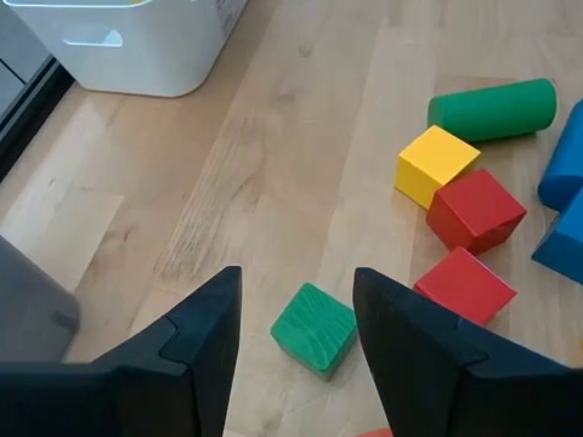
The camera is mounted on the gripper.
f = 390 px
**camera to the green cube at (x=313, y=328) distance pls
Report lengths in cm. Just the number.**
17.3

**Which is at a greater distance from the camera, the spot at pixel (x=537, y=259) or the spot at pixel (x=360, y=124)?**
spot at pixel (x=360, y=124)

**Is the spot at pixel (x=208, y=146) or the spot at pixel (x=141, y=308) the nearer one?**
spot at pixel (x=141, y=308)

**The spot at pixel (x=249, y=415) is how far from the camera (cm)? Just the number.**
18.4

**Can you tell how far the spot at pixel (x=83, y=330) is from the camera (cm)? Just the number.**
21.6

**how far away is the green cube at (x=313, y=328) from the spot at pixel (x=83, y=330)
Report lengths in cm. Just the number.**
13.7

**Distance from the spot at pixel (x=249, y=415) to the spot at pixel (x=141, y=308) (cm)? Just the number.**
8.5

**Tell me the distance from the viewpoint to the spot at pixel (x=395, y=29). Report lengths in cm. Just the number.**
31.3

